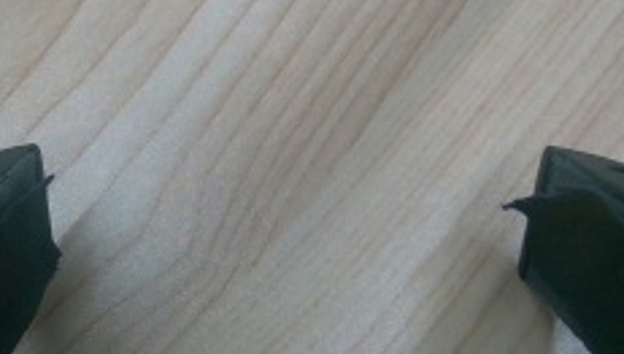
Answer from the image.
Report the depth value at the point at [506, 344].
About 99 mm
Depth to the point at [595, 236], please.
About 80 mm
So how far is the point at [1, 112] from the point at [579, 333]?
About 104 mm
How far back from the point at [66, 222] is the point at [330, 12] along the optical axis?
About 26 mm
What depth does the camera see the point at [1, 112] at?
About 107 mm
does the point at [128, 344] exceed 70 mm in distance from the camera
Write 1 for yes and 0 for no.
1
